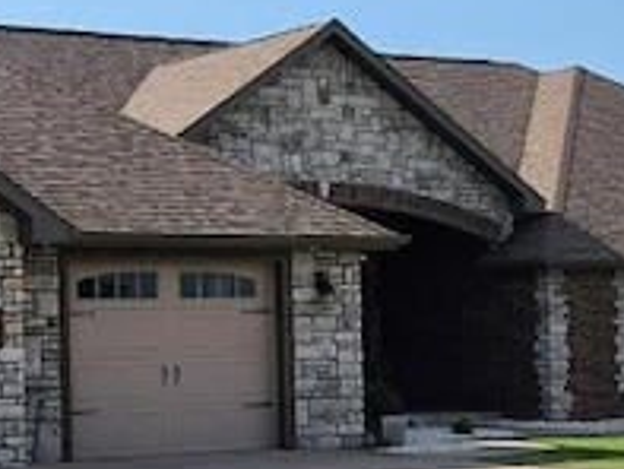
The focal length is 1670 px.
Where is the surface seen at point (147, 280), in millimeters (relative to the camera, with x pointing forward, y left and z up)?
(19119, 1891, -526)

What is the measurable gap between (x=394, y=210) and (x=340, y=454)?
6.17m

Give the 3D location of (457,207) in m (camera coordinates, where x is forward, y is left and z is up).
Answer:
(25.48, -2.20, 0.40)

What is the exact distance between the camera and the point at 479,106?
30.1 m

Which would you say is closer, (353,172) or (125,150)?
(125,150)

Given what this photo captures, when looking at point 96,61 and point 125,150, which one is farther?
point 96,61

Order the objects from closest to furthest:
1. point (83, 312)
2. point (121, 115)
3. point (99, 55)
point (83, 312)
point (121, 115)
point (99, 55)

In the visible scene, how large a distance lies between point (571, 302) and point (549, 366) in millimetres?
1045

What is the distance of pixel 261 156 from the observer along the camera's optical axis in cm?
2361

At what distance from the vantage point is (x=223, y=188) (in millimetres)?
20045

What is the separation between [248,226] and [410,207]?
6.17 metres

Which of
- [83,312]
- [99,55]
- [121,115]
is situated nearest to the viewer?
[83,312]

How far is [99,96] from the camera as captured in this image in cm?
2534

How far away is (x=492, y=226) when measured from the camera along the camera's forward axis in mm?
25776

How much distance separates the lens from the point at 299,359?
1989 cm

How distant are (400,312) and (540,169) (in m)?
3.26

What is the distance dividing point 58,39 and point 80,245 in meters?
9.48

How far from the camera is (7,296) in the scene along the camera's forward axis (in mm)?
17346

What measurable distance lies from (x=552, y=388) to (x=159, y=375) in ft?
26.4

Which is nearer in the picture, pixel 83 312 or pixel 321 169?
pixel 83 312

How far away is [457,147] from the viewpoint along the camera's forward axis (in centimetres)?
2547

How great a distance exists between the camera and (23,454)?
57.2 feet

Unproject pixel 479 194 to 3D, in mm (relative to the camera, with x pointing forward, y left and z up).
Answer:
(25840, -2564, 600)
